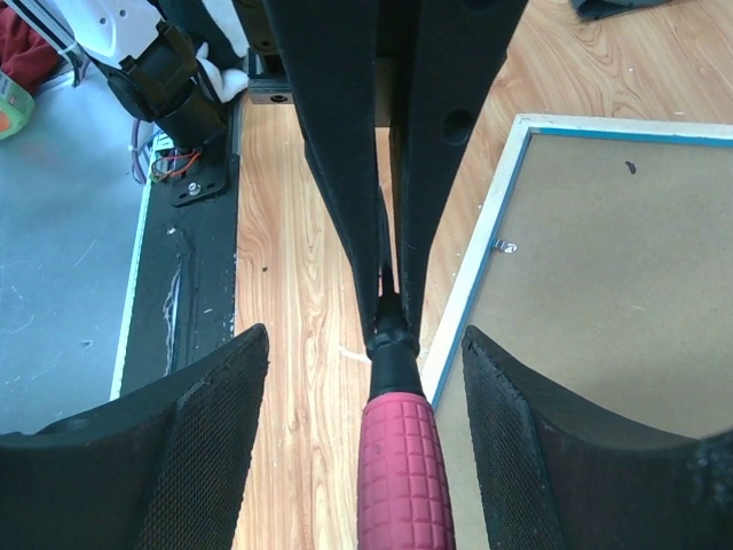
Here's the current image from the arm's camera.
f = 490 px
As the crow flies, the handle at (404,470) to point (702,173) is 36 centimeters.
Looking through the camera, the handle at (404,470) is about 10 centimeters away.
The photo places point (400,361) at a depth of 14 centimeters.
